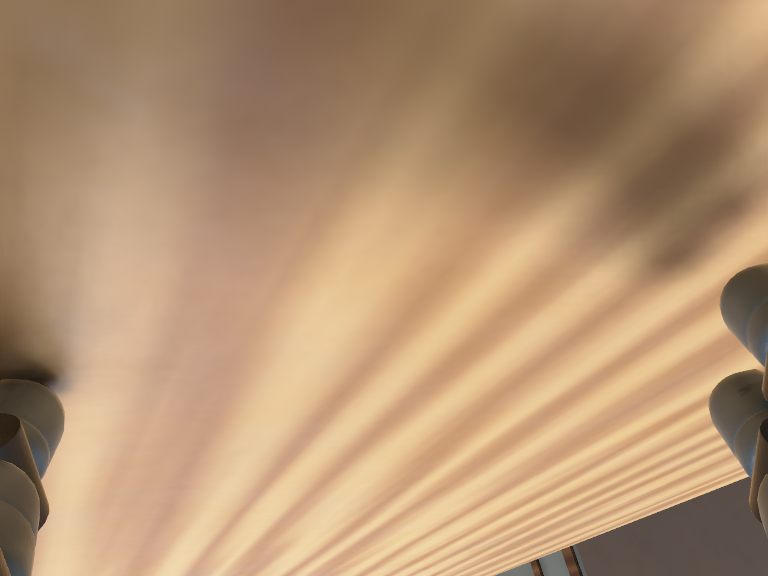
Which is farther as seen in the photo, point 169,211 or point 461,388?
point 461,388

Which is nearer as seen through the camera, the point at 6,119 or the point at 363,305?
the point at 6,119

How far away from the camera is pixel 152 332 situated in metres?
0.124

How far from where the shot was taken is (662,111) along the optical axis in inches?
3.98

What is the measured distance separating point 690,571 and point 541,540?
2.852 ft

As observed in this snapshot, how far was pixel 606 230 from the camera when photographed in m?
0.129

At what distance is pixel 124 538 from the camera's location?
0.248 m

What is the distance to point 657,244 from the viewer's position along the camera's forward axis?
5.45 inches

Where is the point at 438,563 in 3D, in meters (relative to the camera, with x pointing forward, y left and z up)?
(0.522, -0.046, -0.234)

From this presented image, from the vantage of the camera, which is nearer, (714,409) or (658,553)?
(714,409)

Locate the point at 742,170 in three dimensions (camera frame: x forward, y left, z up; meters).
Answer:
(0.121, -0.070, 0.023)

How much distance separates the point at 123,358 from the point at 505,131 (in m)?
0.091

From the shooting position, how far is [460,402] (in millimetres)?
198

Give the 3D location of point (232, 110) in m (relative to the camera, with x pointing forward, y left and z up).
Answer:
(0.083, 0.020, 0.024)

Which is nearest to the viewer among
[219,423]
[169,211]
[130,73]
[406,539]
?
[130,73]

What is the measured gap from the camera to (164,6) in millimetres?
69

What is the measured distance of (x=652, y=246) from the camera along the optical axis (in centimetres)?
13.9

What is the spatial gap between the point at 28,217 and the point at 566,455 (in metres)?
0.260

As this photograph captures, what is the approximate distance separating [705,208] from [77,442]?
162 mm

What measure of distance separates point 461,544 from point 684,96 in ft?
1.387

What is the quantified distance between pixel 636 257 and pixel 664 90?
0.172 ft

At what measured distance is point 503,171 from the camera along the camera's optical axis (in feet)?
0.346

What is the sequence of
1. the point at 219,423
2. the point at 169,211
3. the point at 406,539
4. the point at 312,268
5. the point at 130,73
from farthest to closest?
the point at 406,539 → the point at 219,423 → the point at 312,268 → the point at 169,211 → the point at 130,73
